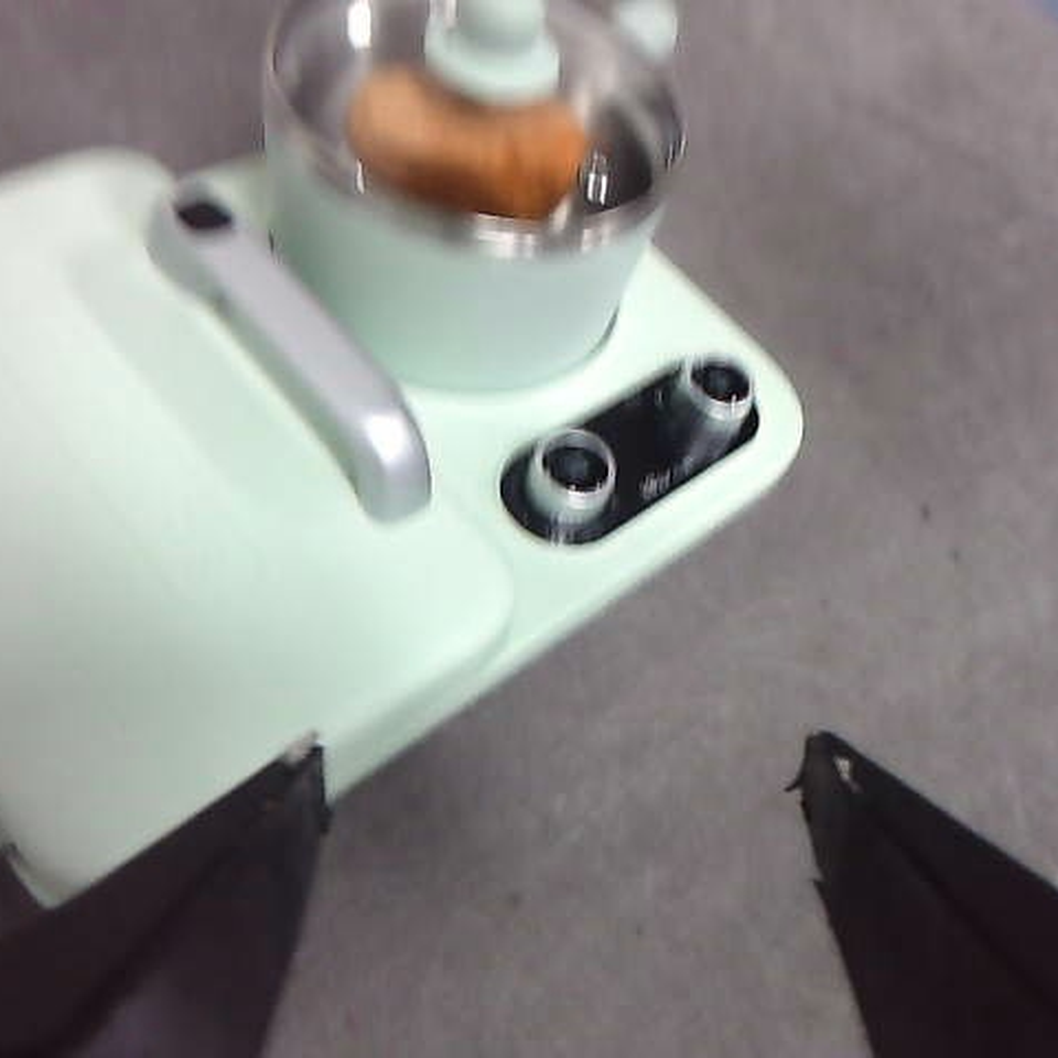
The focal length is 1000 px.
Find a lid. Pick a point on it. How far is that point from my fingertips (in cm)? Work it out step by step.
Where the fingertips would meet: pixel (573, 770), depth ≈ 12.3 cm
Lid: pixel (508, 54), depth ≈ 35.4 cm
Ahead = object depth - fingertip depth = 35.4 - 12.3 = 23.1 cm
Right of the fingertips ≈ -2.1 cm
Down from the fingertips ≈ -19.8 cm
Distance = √(ahead² + right² + down²) = √(23.1² + (-2.1)² + (-19.8)²) = 30.5 cm
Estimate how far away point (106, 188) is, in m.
0.389
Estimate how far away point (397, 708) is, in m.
0.311
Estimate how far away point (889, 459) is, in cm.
52.9
